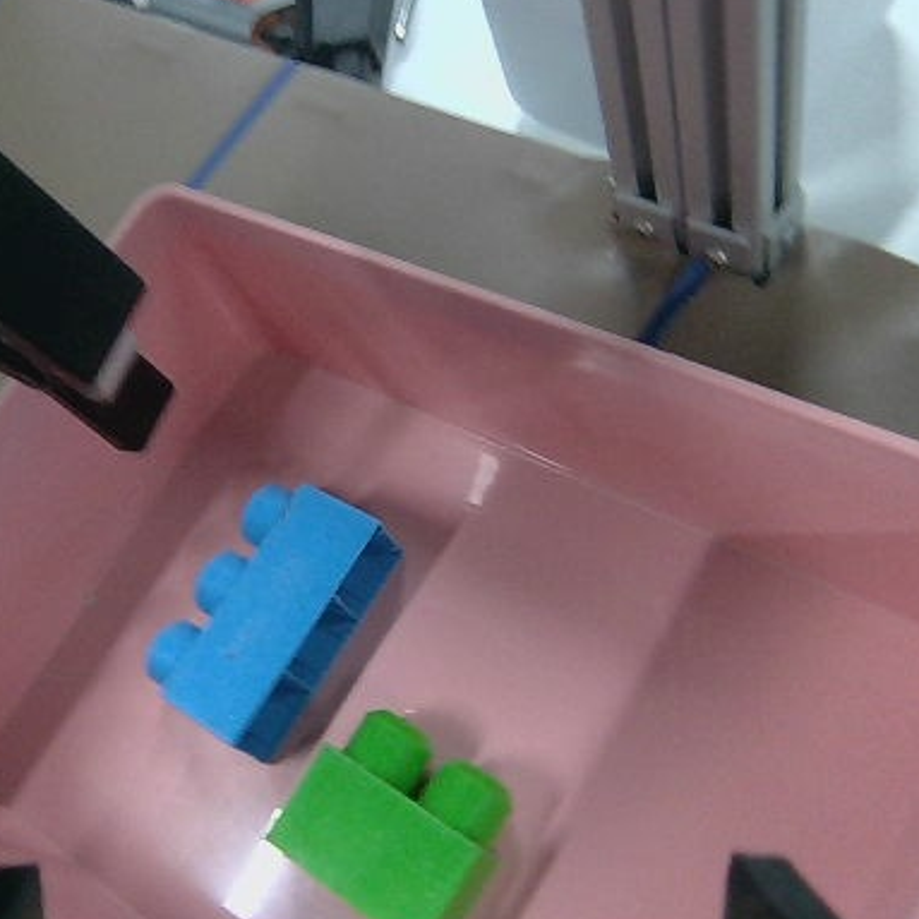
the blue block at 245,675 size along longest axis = 9 centimetres
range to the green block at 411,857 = 35 centimetres
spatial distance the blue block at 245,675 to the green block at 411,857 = 9 centimetres
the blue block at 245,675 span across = 6 centimetres
